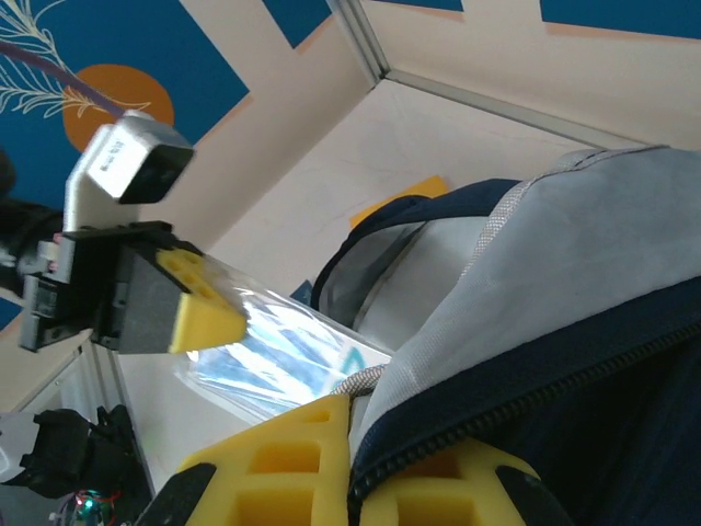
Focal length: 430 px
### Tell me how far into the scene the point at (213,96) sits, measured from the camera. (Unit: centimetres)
Its depth is about 72.5 centimetres.

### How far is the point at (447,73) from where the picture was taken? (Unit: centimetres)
I'd say 70.8 centimetres.

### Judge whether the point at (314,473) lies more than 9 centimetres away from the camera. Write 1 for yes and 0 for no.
0

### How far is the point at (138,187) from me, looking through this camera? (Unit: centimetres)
About 23.3 centimetres.

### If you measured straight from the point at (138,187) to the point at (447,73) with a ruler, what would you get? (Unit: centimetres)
I'd say 61.4 centimetres.

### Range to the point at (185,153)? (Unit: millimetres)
I'd estimate 246 millimetres.

